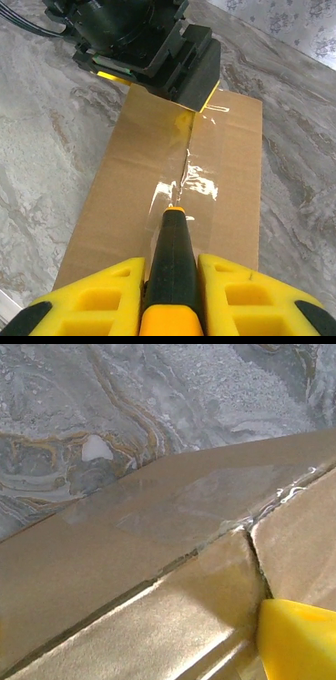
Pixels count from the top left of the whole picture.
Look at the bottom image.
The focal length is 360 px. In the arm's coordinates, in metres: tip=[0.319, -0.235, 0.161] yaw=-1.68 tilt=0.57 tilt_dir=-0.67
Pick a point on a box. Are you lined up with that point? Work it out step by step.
Box: at (124, 575)
Going straight down, the gripper lands at: (124, 619)
Offset right in the picture ≈ -0.002 m
Offset up in the picture ≈ 0.013 m
Picture right, in the arm's axes = (cos(yaw), sin(yaw)) = (cos(-1.68), sin(-1.68)) = (-0.109, -0.994)
Picture up, in the arm's axes = (-sin(yaw), cos(yaw)) = (0.994, -0.109)
Move = offset right × picture right + offset up × picture up = -0.002 × (-0.109, -0.994) + 0.013 × (0.994, -0.109) = (0.013, 0.001) m
Target = tip + move = (0.319, -0.235) + (0.013, 0.001) = (0.332, -0.234) m
Length of the move = √(0.013² + 0.001²) = 0.013 m
Lined up (within 0.02 m)? 0.013 < 0.02, so yes
